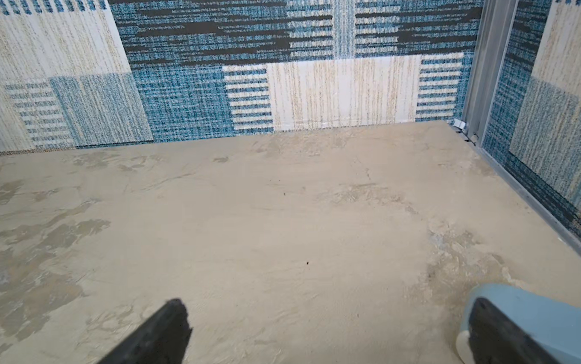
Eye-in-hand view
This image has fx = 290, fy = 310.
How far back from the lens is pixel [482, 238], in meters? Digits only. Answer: 0.271
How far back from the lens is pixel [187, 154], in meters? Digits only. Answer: 0.468
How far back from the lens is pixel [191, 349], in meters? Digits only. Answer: 0.234
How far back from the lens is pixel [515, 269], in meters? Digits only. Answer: 0.238
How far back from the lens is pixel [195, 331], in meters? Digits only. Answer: 0.245
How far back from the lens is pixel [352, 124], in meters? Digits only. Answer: 0.505
